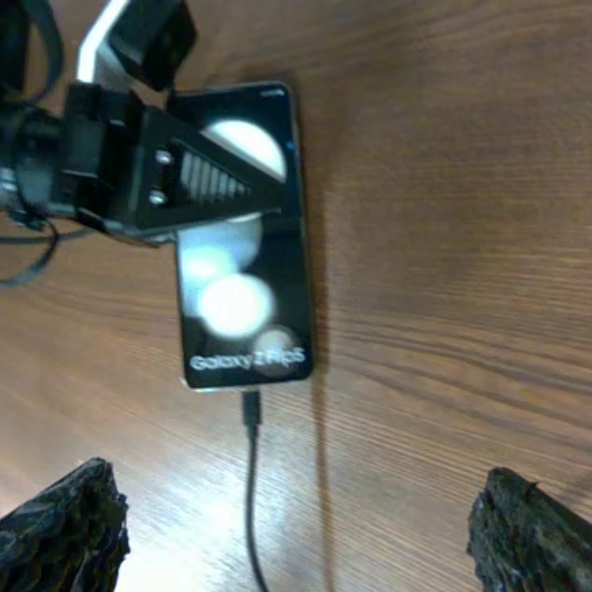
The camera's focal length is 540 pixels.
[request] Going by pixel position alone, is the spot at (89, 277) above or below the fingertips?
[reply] Above.
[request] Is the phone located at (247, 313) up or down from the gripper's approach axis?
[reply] Down.
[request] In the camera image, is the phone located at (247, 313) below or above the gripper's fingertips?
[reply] Above.
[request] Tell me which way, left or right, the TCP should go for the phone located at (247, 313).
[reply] Left.
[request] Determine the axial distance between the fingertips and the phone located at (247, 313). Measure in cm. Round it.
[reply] About 19 cm.
